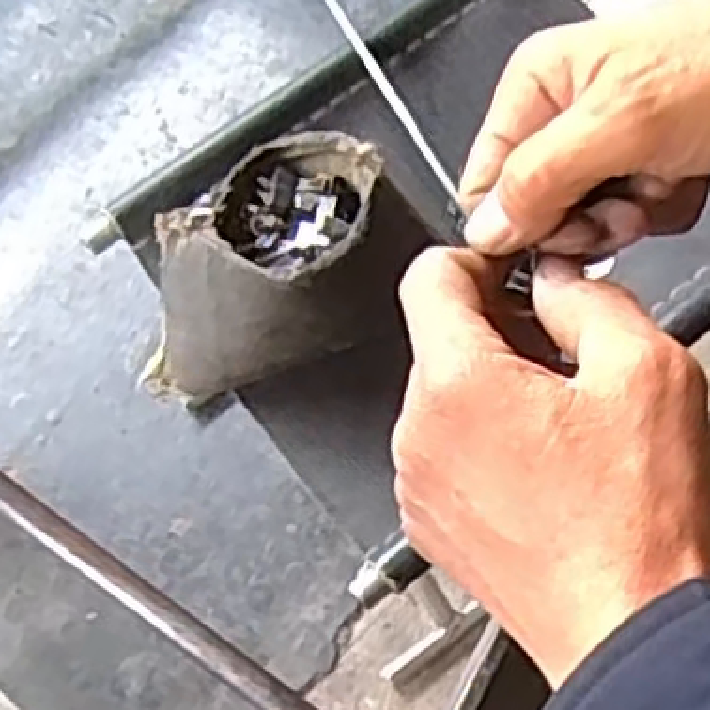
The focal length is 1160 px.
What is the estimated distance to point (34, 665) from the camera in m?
0.70

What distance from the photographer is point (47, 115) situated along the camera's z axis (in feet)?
2.90

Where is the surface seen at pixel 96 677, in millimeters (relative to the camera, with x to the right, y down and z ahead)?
(-155, 193, 696)

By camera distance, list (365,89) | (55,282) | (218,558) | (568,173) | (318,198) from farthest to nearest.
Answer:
(55,282)
(218,558)
(365,89)
(318,198)
(568,173)

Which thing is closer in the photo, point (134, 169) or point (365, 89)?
point (365, 89)

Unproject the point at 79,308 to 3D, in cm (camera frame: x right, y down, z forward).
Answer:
(-19.2, -3.2, 80.6)

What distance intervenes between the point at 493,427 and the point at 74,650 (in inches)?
18.63

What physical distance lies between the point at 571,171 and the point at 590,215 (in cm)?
3.3

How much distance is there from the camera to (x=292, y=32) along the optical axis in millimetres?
895

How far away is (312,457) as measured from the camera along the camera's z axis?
20.98 inches

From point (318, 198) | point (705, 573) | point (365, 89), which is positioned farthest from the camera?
point (365, 89)

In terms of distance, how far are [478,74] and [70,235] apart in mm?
348

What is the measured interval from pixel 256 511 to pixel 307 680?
108mm

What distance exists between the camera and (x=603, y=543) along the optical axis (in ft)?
0.98

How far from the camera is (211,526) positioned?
0.73 meters

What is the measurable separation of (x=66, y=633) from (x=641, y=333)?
50.2cm

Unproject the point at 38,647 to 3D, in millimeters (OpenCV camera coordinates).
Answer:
(-193, 178, 707)

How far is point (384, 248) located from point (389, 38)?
0.17 m

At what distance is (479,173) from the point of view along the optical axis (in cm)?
36.8

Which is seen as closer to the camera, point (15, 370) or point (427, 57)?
point (427, 57)

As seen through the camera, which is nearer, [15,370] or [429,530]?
[429,530]

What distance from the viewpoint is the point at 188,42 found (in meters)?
0.90

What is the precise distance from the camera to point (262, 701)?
62.2 centimetres
